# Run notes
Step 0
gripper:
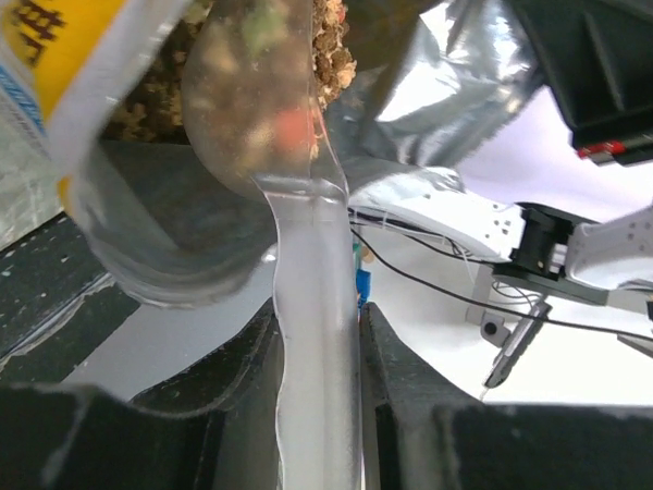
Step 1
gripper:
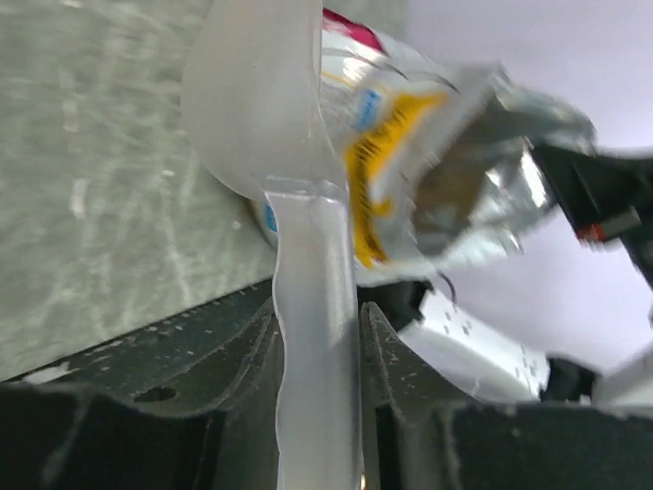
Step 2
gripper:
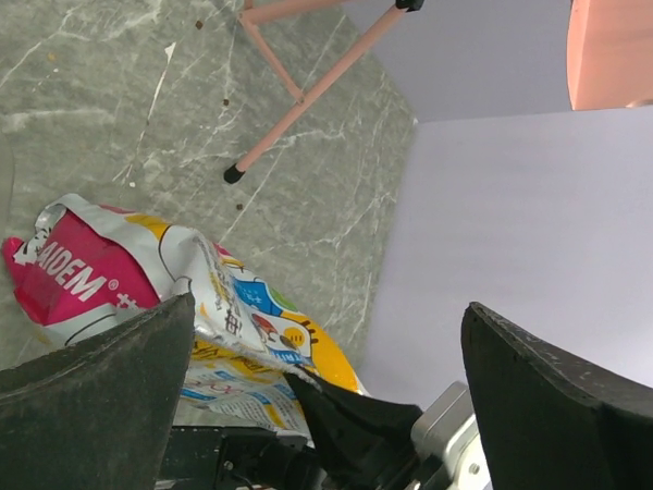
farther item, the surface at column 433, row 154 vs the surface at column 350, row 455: the surface at column 433, row 154
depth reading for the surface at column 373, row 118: 94 cm
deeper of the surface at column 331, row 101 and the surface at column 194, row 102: the surface at column 331, row 101
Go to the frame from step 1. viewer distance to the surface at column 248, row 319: 55 cm
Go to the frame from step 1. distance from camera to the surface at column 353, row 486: 11 cm
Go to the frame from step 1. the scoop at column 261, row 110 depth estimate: 13 cm
